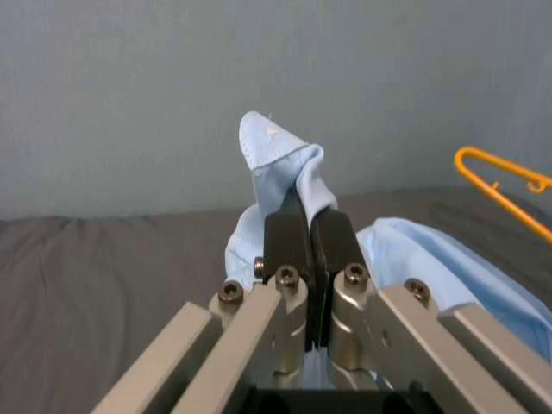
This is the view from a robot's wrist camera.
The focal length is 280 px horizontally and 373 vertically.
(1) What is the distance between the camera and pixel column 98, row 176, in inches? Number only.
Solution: 21.3
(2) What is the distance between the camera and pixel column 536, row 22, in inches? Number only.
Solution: 20.2
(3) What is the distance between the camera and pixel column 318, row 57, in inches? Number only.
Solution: 19.8
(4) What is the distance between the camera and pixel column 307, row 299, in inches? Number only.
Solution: 3.7
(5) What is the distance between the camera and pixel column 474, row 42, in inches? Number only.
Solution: 20.6
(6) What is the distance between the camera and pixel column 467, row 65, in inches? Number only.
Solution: 21.2
